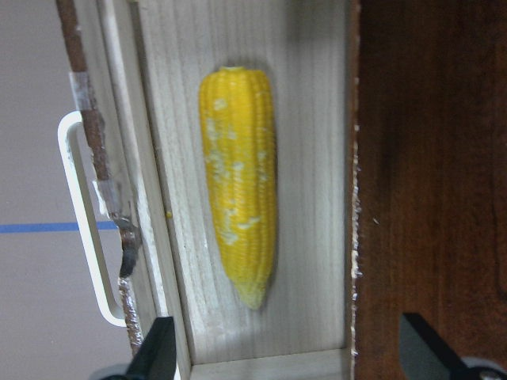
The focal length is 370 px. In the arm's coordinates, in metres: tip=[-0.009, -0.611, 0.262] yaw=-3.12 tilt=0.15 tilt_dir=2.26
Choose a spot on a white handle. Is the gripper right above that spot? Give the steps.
White handle: at (74, 164)
Where the gripper would land: (260, 240)
Error right in the picture ≈ -0.124 m
Error up in the picture ≈ 0.057 m
Picture right, in the arm's axes = (cos(yaw), sin(yaw)) = (cos(-3.12), sin(-3.12)) = (-1.000, -0.022)
Picture up, in the arm's axes = (-sin(yaw), cos(yaw)) = (0.022, -1.000)
Move = error right × picture right + error up × picture up = -0.124 × (-1.000, -0.022) + 0.057 × (0.022, -1.000) = (0.125, -0.054) m
Goal = tip + move = (-0.009, -0.611) + (0.125, -0.054) = (0.116, -0.665) m
Length of the move = √(0.125² + (-0.054)²) = 0.136 m
Lined up (within 0.02 m)? 0.136 ≥ 0.02, so no
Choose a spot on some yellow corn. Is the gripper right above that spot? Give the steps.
Yellow corn: at (234, 94)
Where the gripper would land: (260, 240)
Error right in the picture ≈ -0.016 m
Error up in the picture ≈ 0.099 m
Picture right, in the arm's axes = (cos(yaw), sin(yaw)) = (cos(-3.12), sin(-3.12)) = (-1.000, -0.022)
Picture up, in the arm's axes = (-sin(yaw), cos(yaw)) = (0.022, -1.000)
Move = error right × picture right + error up × picture up = -0.016 × (-1.000, -0.022) + 0.099 × (0.022, -1.000) = (0.018, -0.099) m
Goal = tip + move = (-0.009, -0.611) + (0.018, -0.099) = (0.009, -0.710) m
Length of the move = √(0.018² + (-0.099)²) = 0.101 m
Lined up (within 0.02 m)? 0.101 ≥ 0.02, so no
